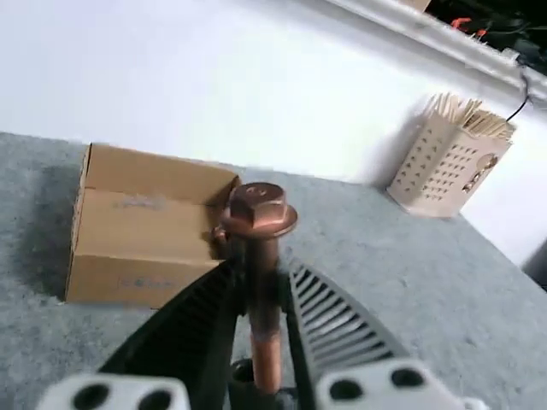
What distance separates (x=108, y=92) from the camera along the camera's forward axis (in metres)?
0.435

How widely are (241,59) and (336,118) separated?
0.172 meters

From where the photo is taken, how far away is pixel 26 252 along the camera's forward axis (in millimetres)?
302

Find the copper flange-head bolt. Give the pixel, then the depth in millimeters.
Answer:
(256, 213), 112 millimeters

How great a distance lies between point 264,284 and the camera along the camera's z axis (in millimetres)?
120

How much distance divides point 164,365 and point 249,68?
442mm

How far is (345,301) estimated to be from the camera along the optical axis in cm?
10.6

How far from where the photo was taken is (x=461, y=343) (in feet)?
1.361

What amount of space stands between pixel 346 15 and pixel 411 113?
203 mm

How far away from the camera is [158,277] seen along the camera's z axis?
0.930 ft

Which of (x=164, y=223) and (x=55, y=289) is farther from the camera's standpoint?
(x=164, y=223)

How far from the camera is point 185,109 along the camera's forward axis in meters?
0.480

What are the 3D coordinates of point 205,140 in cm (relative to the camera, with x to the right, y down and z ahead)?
(-9.0, -8.6, 51.5)

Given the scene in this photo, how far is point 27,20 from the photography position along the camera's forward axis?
1.207 feet

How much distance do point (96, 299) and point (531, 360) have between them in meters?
0.463

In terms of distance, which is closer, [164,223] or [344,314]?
[344,314]

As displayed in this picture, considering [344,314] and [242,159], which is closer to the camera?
[344,314]

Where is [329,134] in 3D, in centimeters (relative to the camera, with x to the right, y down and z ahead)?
(8.5, -10.5, 58.0)
